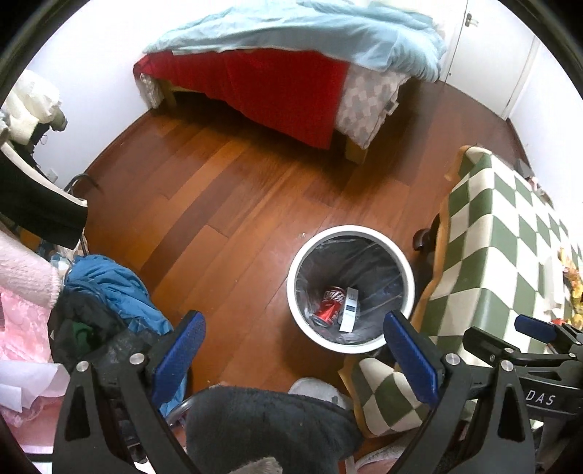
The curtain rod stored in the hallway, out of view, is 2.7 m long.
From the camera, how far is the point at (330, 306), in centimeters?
The estimated depth of the point at (330, 306) from the camera is 57.4 cm.
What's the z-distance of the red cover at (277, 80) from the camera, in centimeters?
Seen from the camera, the red cover at (277, 80) lies at a depth of 64.6 cm.
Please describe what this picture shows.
The picture shows a room viewed from above a gripper with blue-tipped fingers, including a bed, a lined bin and a table covered with a checkered cloth.
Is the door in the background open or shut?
The door appears to be shut.
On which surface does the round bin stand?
On the wooden floor.
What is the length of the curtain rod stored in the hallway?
2.7 m
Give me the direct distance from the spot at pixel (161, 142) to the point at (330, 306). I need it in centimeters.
Straight-line distance, the spot at pixel (161, 142) to the point at (330, 306): 122.9 cm.
